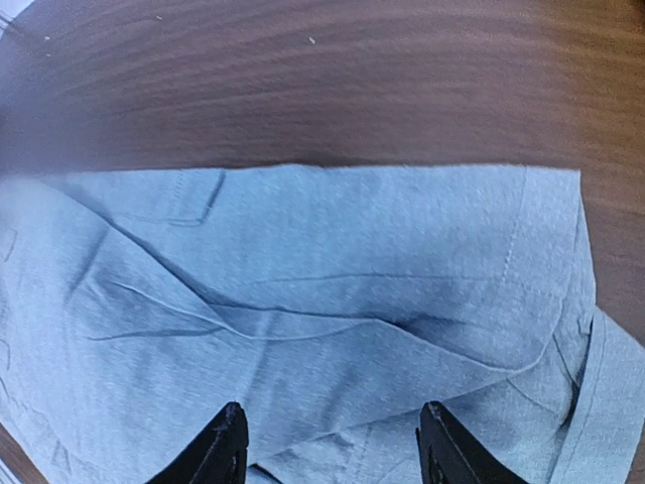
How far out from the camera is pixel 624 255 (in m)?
0.111

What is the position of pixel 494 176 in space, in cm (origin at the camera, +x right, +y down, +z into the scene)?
(6.5, -2.4, 12.1)

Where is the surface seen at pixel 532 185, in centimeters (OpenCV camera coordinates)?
(8.0, -2.1, 11.6)

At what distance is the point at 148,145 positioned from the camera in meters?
0.185

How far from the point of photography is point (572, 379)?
10.2 centimetres

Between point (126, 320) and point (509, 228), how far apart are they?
0.563ft

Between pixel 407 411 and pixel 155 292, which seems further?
pixel 155 292

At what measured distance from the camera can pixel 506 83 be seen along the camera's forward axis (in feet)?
0.446

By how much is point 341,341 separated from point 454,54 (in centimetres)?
14.3

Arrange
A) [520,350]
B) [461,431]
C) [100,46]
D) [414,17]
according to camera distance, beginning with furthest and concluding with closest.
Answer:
[100,46]
[414,17]
[520,350]
[461,431]

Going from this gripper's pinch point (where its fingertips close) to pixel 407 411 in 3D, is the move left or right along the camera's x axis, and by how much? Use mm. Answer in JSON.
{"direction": "right", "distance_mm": 29}

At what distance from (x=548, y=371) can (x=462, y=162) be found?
93 mm

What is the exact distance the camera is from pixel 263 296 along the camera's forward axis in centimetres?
13.5

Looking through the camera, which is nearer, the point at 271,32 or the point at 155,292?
the point at 155,292

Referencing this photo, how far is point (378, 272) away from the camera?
0.407 ft

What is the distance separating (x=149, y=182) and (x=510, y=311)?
18.5 centimetres

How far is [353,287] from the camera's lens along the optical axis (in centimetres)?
12.6

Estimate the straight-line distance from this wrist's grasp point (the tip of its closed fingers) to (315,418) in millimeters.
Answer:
35

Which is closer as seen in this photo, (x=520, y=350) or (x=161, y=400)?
(x=520, y=350)

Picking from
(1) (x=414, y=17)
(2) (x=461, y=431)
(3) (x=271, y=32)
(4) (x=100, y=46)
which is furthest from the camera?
(4) (x=100, y=46)

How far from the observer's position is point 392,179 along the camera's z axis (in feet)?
0.426

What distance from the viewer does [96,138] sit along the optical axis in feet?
0.665

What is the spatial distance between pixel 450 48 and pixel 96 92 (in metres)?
0.259

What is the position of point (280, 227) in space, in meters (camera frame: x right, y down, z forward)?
(-0.019, -0.005, 0.137)

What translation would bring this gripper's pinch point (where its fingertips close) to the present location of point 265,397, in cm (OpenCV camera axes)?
(-2.6, 0.8, 3.1)

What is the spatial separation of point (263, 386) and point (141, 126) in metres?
0.174

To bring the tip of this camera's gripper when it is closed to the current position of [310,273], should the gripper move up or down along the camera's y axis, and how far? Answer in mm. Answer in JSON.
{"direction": "up", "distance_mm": 42}
